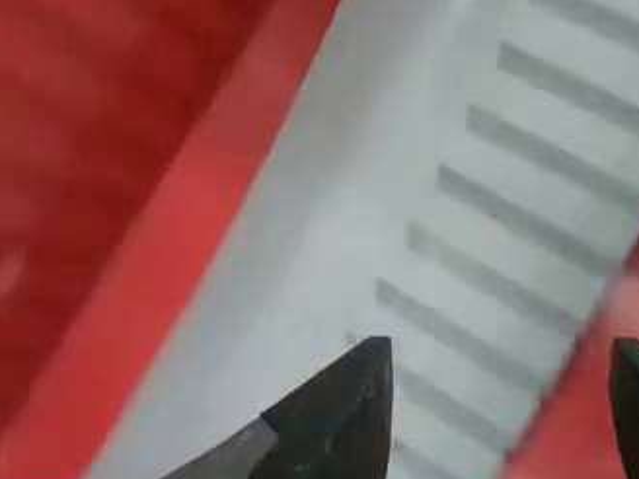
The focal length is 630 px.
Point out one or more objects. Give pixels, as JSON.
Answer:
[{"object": "grey divider", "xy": [593, 98]}]

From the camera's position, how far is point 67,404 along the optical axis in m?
0.361

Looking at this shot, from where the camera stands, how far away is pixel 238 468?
6.4 cm

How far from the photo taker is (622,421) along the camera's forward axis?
0.089 m

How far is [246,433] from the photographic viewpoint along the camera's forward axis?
7.3 cm

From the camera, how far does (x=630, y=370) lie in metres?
0.086
